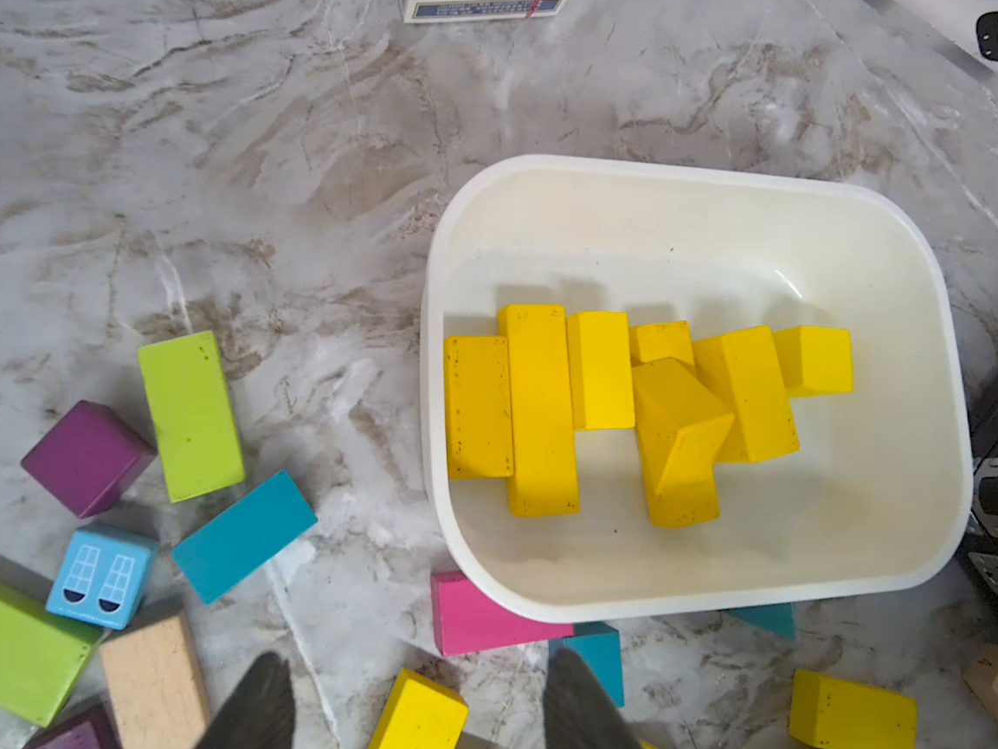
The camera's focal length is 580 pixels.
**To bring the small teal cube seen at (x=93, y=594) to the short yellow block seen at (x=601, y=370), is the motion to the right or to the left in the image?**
right

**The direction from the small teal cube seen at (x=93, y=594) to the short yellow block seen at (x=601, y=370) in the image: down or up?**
up

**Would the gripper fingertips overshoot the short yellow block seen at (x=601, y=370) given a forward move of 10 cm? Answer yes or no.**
No

